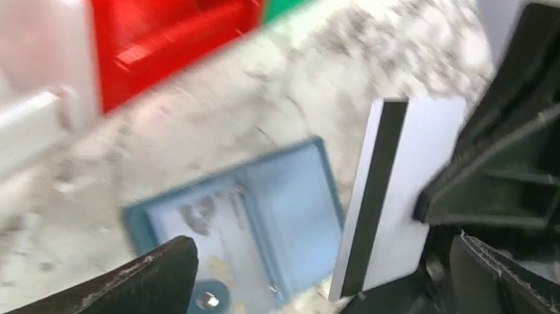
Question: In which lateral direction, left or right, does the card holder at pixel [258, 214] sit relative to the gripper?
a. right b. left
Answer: b.

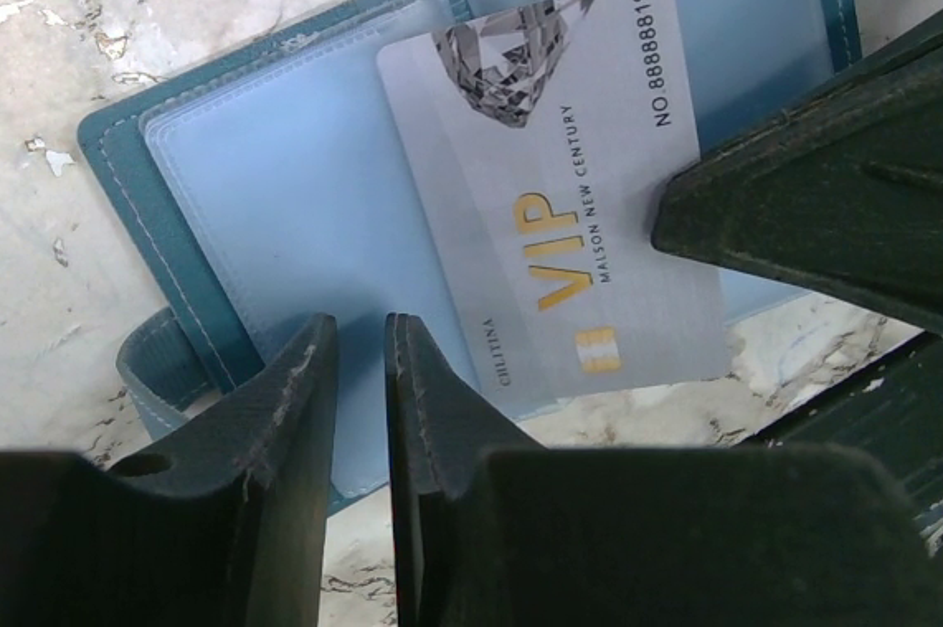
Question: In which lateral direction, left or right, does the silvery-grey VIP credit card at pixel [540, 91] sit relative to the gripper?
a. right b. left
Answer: a.

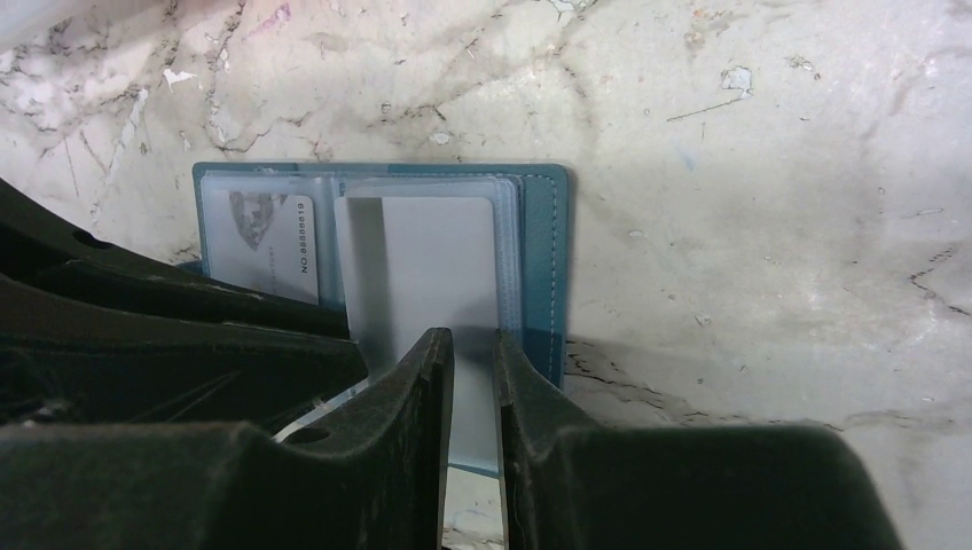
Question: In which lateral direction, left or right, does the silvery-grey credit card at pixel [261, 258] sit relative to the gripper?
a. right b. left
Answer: b.

